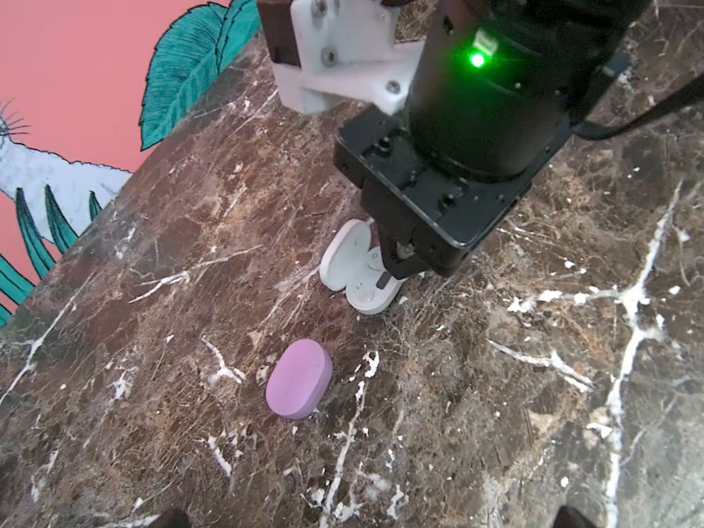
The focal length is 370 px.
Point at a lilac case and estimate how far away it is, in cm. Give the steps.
Location: (301, 376)
Opposite edges: (275, 367), (324, 392)
Span in the image = √((324 - 275)² + (392 - 367)²) = 55 px
Actual span ≈ 4.4 cm
Depth = focal length · actual span / span in the image = 370 · 4.4 / 55 = 29.6 cm
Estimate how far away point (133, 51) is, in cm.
49.9
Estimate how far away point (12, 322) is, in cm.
47.1
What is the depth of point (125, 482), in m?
0.328
